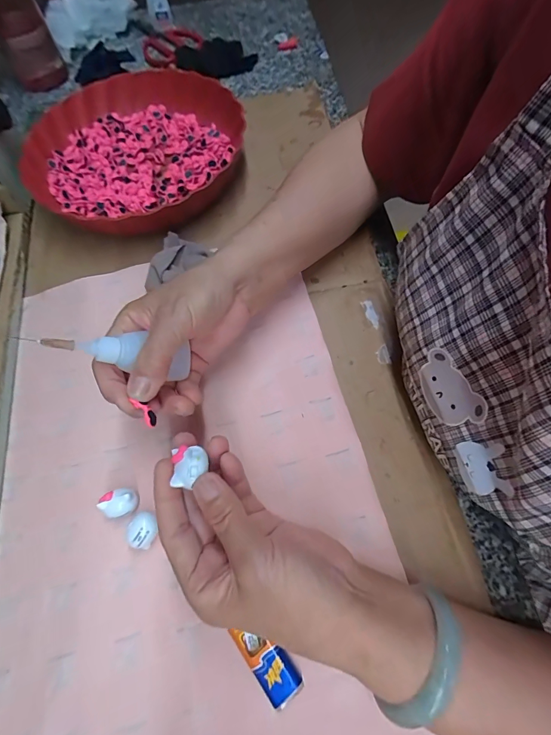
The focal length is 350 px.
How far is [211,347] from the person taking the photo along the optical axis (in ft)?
0.885

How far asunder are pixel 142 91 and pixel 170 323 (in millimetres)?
407

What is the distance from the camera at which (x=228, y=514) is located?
0.189 meters

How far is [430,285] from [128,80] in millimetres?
458

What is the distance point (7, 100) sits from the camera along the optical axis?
0.527m

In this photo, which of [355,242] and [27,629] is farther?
[355,242]

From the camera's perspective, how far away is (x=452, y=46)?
8.51 inches

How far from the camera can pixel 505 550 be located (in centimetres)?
25.4

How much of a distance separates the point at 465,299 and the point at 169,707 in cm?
31.0

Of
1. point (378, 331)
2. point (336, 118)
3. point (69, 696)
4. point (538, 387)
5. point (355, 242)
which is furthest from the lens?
point (336, 118)

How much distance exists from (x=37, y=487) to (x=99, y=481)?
0.050 meters

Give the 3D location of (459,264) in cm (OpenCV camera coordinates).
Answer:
(11.1, -6.2, 21.3)

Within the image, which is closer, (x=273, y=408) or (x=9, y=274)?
(x=273, y=408)

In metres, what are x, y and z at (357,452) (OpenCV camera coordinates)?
(0.065, 0.068, 0.277)

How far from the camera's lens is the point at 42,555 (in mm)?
260

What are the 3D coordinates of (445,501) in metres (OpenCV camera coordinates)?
(0.128, 0.100, 0.263)

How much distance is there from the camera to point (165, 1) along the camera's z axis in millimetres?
563

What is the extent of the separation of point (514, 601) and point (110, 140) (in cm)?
61.8

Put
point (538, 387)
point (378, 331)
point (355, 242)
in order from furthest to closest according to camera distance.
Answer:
point (355, 242) > point (378, 331) > point (538, 387)

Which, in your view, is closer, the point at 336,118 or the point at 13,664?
the point at 13,664

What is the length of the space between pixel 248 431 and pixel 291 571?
13.0 cm

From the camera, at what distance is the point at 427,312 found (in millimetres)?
236

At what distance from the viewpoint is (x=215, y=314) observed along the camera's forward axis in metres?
0.244
